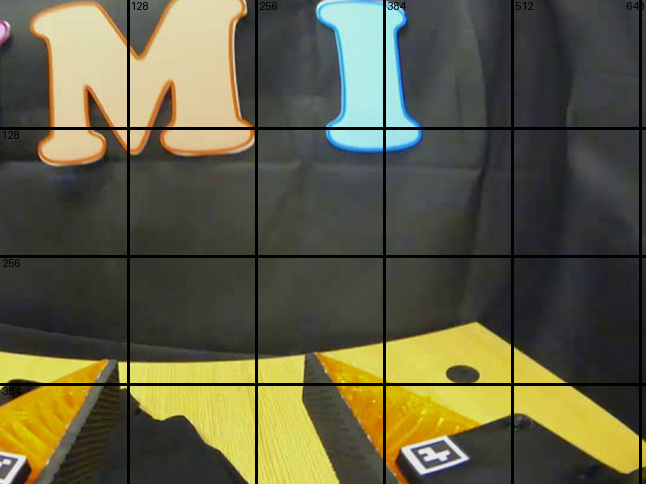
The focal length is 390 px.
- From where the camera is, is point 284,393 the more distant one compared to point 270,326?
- no
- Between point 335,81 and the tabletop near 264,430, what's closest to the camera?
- the tabletop near 264,430
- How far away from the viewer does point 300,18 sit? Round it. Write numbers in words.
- twenty-three inches
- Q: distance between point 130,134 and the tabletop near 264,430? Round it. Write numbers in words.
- twenty-one inches
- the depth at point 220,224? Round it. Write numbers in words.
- twenty-five inches
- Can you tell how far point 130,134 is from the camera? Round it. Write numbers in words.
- twenty-two inches
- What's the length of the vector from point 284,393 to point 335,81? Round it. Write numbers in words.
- twenty-two inches
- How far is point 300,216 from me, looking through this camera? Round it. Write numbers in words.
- twenty-six inches
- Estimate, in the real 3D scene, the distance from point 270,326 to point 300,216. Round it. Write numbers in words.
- nine inches
